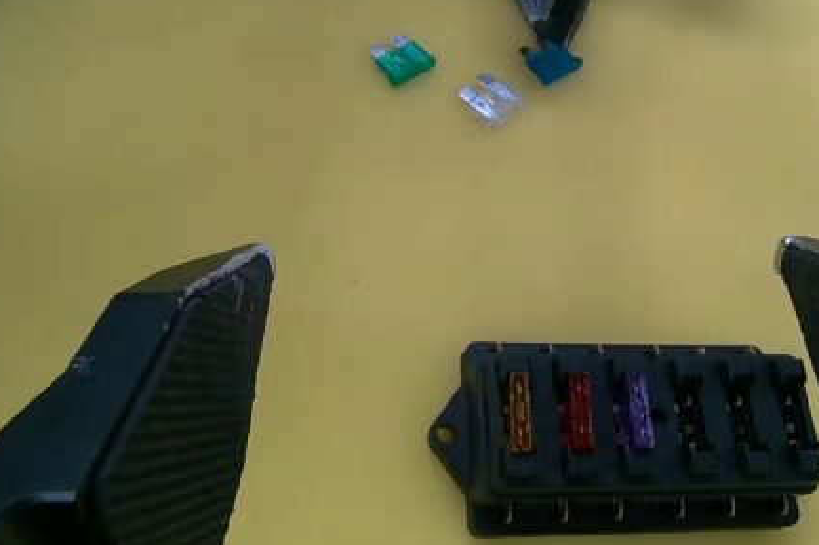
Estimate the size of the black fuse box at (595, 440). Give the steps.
True size ≈ 9.9 cm
Opposite edges: (429, 440), (818, 440)
Apparent size = 818 - 429 = 389 px
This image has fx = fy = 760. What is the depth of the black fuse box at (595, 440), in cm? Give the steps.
Depth = focal length · true size / apparent size = 760 · 9.9 / 389 = 19.3 cm
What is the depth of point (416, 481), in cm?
19.5
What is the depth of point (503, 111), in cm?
25.4
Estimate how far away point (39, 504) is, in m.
0.055
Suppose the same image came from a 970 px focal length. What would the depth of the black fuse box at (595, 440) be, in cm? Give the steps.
Depth = focal length · true size / apparent size = 970 · 9.9 / 389 = 24.7 cm
